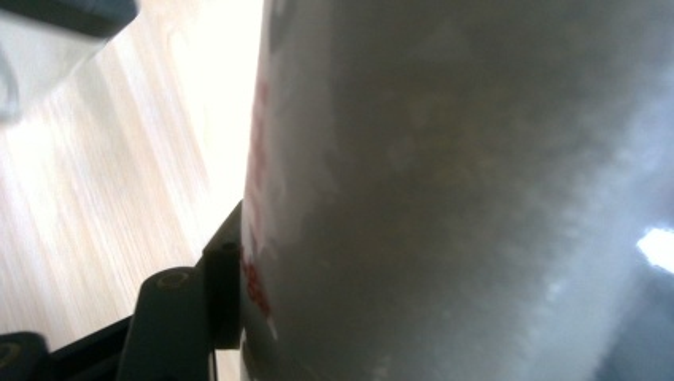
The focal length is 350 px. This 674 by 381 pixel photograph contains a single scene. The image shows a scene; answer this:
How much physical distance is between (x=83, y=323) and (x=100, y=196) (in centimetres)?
6.3

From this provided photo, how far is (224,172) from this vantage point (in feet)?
0.91

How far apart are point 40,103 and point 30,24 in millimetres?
81

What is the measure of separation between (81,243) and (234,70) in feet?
0.78

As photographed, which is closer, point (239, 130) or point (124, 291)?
point (124, 291)

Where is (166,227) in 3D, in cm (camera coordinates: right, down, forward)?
(-10.3, 2.3, 20.8)

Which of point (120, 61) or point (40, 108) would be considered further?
point (120, 61)

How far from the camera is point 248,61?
38.5 cm

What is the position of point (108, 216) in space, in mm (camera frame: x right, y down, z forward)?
(-119, 14, 179)

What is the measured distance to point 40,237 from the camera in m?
0.15

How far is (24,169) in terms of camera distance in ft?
0.50

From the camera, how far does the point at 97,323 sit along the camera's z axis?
156 mm

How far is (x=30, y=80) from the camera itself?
169 mm

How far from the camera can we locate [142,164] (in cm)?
21.0

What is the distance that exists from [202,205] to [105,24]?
143 mm

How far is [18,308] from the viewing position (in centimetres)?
13.4

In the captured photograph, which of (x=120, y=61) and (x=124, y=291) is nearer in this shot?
(x=124, y=291)
